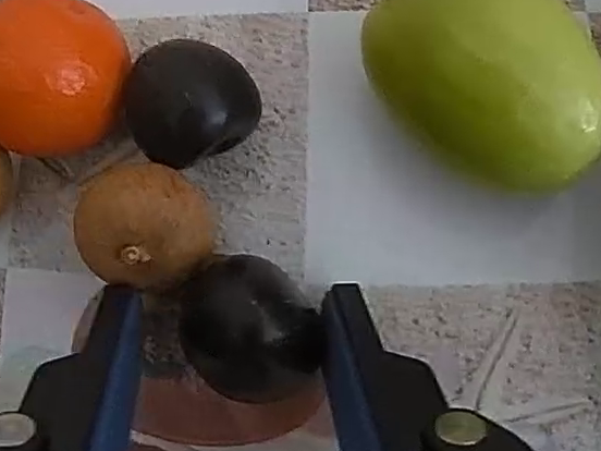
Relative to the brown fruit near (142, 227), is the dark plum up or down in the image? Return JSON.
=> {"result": "down"}
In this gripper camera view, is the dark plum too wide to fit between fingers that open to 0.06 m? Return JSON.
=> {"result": false}
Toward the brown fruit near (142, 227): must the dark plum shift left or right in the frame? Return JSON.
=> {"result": "left"}
